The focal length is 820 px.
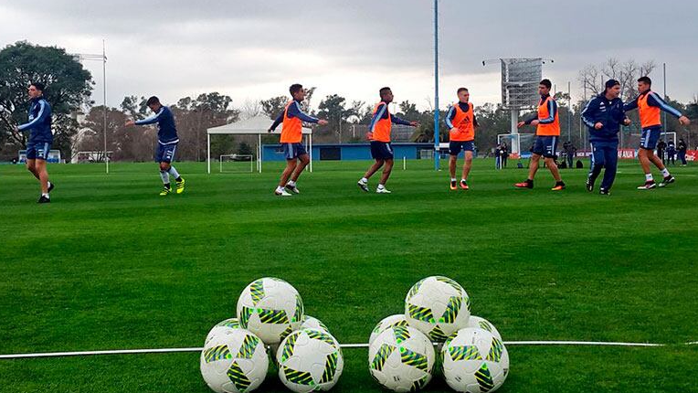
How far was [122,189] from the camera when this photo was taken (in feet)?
73.0

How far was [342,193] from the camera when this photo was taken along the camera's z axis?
749 inches

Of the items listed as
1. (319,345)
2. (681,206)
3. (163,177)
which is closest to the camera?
(319,345)

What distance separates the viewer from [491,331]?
459cm

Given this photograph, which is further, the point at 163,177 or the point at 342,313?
the point at 163,177

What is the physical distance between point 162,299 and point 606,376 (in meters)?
3.69

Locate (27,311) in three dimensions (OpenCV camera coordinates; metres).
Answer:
(-2.48, 0.88, 6.33)

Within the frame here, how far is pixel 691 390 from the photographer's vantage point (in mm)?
4235

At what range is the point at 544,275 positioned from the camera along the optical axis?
7.77m

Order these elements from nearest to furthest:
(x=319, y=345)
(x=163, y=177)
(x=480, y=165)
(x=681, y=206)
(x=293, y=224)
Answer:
(x=319, y=345) < (x=293, y=224) < (x=681, y=206) < (x=163, y=177) < (x=480, y=165)

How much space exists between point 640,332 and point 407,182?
19.6 meters

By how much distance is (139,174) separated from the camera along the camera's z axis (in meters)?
38.4

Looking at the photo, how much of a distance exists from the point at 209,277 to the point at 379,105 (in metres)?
11.7

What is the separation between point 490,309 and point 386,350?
2.12 metres

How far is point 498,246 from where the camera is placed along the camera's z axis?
9699 millimetres

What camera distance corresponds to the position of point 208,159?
127 feet

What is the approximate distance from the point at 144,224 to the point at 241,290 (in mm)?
5782

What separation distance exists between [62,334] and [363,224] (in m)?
6.84

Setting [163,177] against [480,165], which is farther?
[480,165]

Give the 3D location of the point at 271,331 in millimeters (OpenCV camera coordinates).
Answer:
(-436, 761, 4643)

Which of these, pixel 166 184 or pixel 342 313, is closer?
pixel 342 313

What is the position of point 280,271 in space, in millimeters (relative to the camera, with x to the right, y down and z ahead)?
(-674, 736, 8028)

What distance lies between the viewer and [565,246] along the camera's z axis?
9.65 metres
